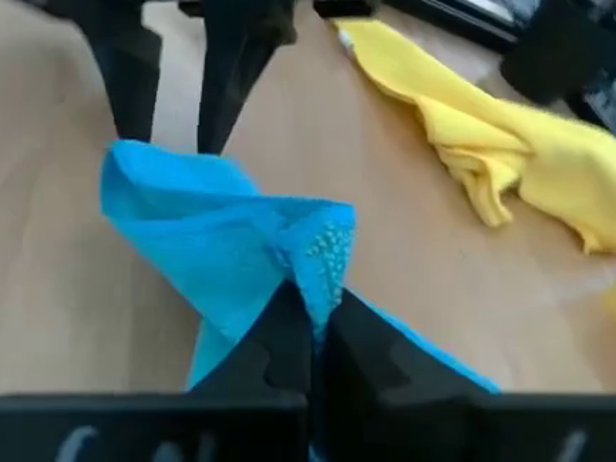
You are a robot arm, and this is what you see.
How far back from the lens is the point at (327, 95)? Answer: 35.3 cm
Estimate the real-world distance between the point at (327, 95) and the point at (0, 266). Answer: 25.5 cm
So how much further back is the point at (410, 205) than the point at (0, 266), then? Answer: 14.9 cm
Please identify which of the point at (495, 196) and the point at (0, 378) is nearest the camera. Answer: the point at (0, 378)
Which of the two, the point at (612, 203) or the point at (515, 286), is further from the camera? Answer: the point at (612, 203)
